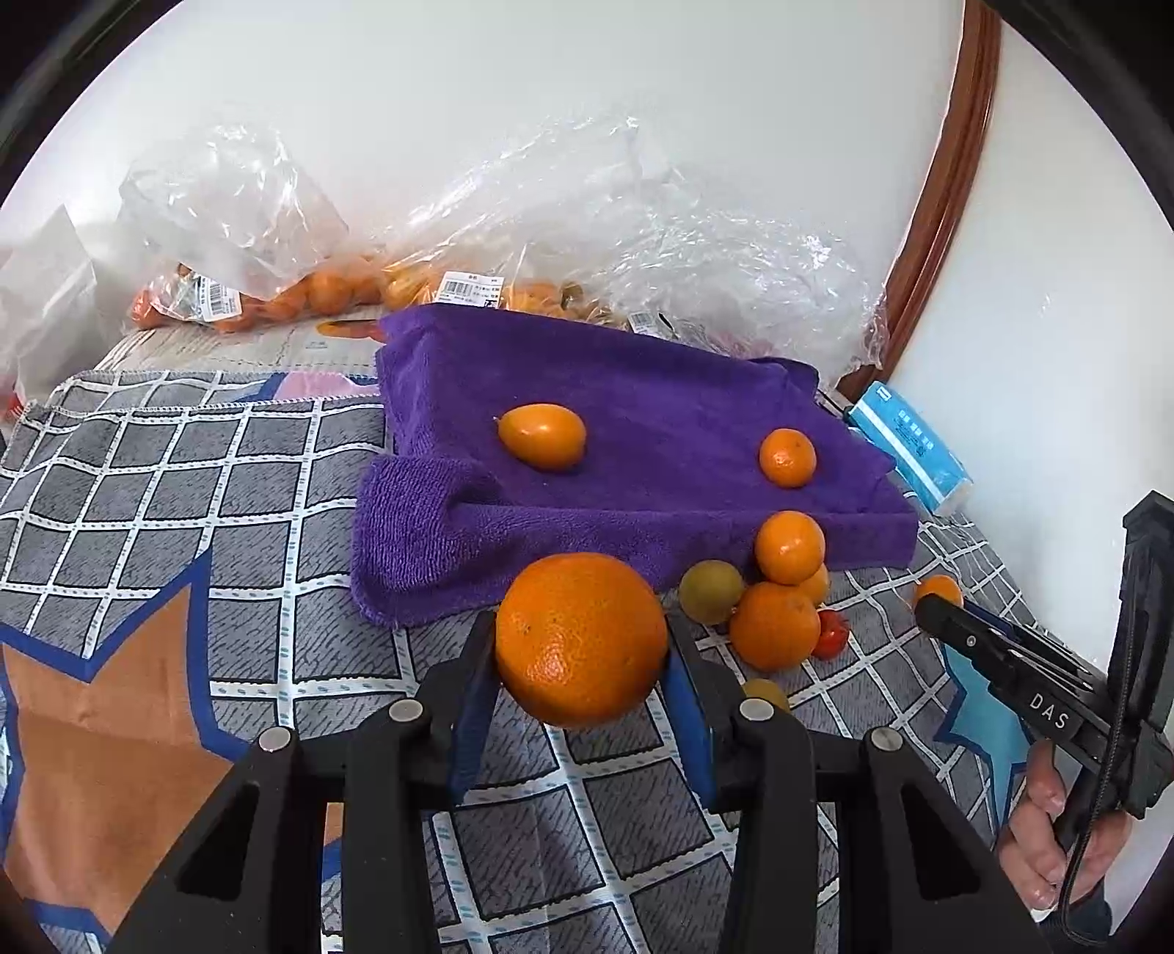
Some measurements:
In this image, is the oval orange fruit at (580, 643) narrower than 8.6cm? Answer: Yes.
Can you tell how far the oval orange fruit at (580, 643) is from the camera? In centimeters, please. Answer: 9cm.
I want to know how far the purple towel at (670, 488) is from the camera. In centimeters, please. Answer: 25cm.
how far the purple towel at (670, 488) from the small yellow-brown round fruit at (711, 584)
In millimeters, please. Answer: 83mm.
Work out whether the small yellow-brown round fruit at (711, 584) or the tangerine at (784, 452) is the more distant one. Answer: The tangerine.
